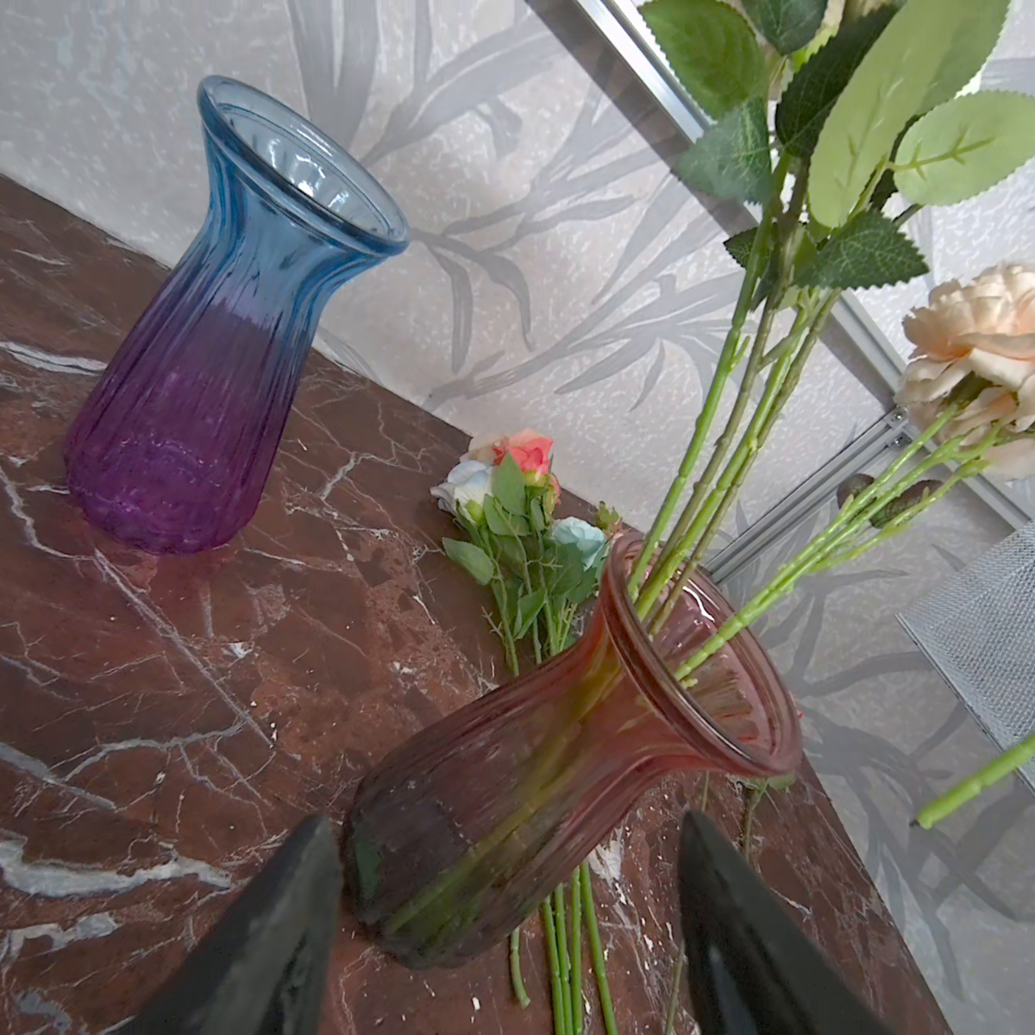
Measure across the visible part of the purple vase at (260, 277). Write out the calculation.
Physical span: about 23.4 cm
Edges: (157, 552), (316, 129)
Apparent span = sqrt((316 - 157)^2 + (552 - 129)^2) = 452 px
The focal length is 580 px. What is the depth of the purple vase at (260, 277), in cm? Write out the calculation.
Distance = focal length * physical span / apparent span = 580 * 23.4 / 452 = 30.0 cm
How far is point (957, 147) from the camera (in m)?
0.212
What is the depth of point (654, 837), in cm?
47.6
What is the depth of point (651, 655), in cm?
19.0
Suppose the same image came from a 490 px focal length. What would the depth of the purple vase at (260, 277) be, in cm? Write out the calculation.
Distance = focal length * physical span / apparent span = 490 * 23.4 / 452 = 25.4 cm
